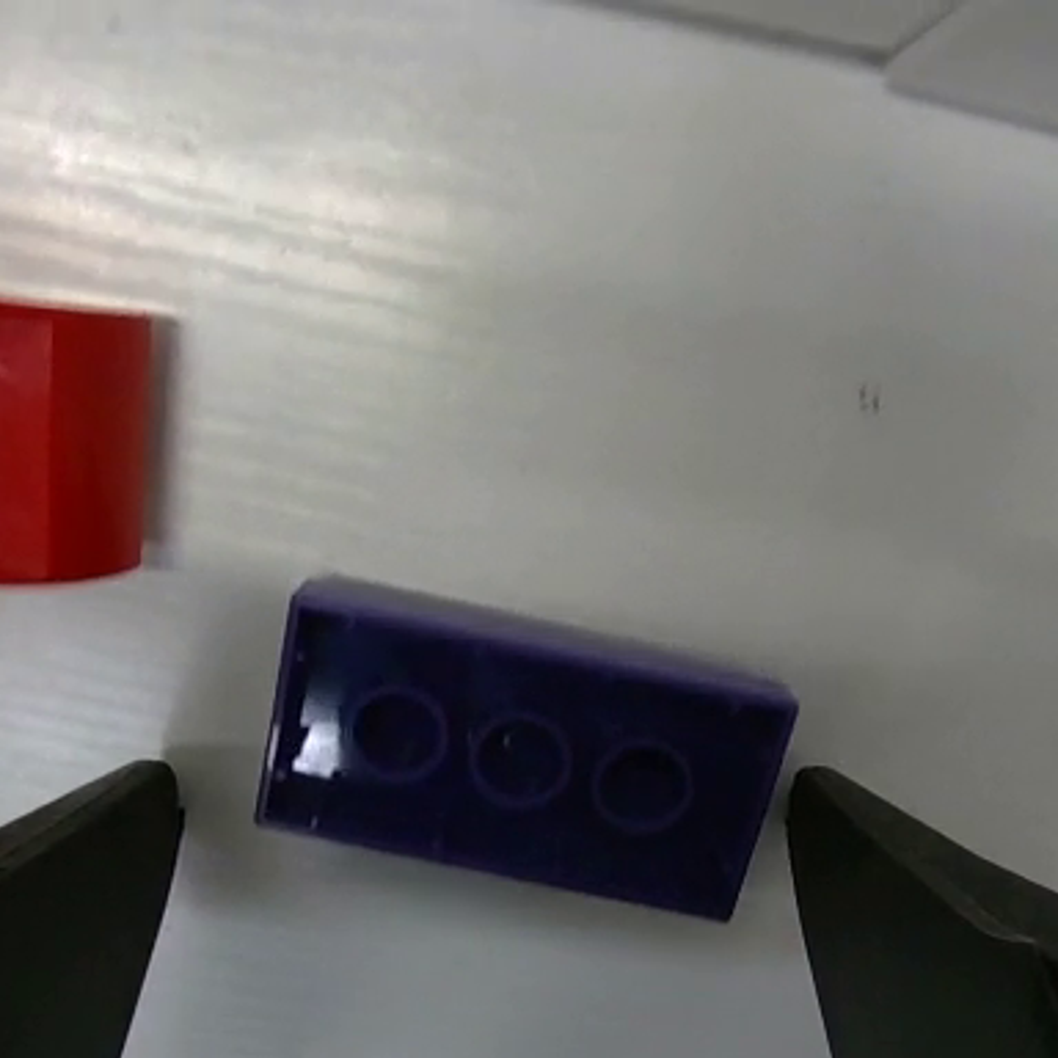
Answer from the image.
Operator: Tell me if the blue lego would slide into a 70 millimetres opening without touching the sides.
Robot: Yes.
